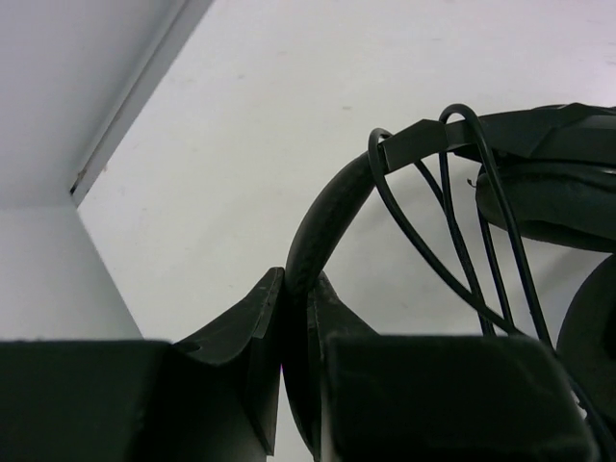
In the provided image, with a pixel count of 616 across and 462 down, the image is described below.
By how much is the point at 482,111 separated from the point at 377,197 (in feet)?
0.298

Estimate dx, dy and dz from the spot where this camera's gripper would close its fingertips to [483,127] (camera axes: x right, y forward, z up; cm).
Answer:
(7.0, -1.4, 5.4)

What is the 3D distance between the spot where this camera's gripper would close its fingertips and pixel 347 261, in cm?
15.9

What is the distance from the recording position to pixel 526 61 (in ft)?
0.736

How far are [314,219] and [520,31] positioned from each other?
0.650 ft

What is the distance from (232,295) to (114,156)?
230mm

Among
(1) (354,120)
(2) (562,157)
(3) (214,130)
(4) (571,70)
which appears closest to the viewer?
(2) (562,157)

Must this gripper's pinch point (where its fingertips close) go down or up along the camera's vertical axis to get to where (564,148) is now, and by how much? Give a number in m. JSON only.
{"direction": "up", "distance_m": 0.044}

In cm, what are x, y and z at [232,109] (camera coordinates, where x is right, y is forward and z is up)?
(-7.0, 34.2, 11.1)

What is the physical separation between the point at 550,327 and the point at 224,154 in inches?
11.61

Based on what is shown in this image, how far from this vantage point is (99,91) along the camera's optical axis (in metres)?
0.430

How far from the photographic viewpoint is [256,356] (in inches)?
3.13

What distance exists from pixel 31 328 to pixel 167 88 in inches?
13.53

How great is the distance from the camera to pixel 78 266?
542mm

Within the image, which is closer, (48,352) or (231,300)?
(48,352)

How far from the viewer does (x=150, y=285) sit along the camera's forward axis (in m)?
0.438

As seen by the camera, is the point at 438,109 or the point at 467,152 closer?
the point at 467,152

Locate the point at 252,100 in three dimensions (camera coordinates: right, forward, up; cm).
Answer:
(-5.0, 33.0, 11.5)

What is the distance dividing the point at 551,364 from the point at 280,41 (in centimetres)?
32.6

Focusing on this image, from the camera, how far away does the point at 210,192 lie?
1.212ft

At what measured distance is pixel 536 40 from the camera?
221mm

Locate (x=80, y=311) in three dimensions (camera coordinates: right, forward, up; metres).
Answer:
(-0.315, 0.509, -0.111)

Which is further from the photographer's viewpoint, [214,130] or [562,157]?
[214,130]

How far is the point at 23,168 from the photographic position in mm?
469

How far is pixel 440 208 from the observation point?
0.262 m

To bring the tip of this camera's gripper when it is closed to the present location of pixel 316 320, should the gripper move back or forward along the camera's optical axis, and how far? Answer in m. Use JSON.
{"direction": "back", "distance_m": 0.057}

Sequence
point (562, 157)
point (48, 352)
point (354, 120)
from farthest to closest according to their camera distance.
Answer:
point (354, 120) → point (562, 157) → point (48, 352)
